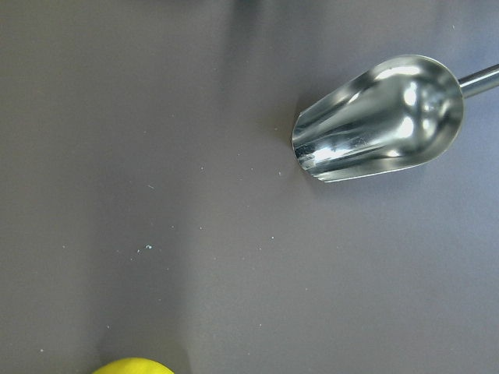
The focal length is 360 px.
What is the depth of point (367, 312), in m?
0.360
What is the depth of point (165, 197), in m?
0.343
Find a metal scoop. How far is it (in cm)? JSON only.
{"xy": [394, 118], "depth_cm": 32.8}
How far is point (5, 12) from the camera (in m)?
0.328
